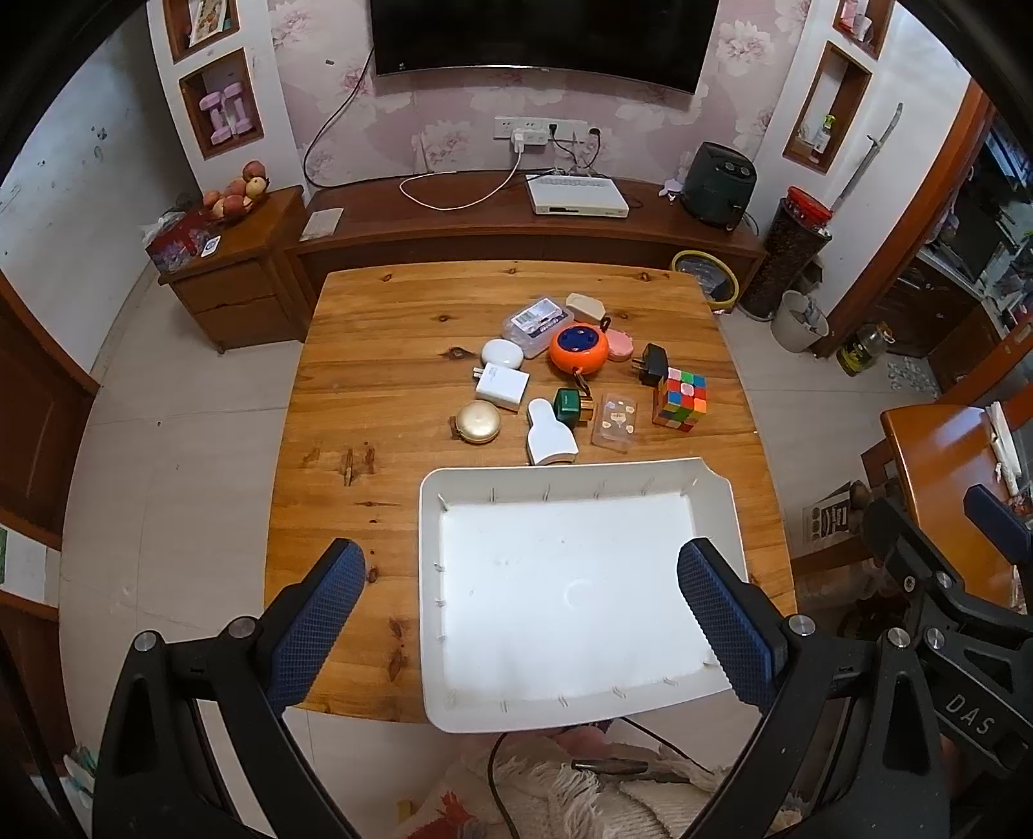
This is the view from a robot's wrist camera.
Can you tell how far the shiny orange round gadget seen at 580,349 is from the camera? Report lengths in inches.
19.0 in

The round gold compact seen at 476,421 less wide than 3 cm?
no

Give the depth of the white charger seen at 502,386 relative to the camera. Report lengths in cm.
47.4 cm

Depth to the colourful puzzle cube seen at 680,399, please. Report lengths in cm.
45.4 cm

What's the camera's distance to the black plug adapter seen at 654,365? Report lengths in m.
0.511 m

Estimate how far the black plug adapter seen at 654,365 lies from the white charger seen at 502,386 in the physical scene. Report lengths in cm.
20.9 cm

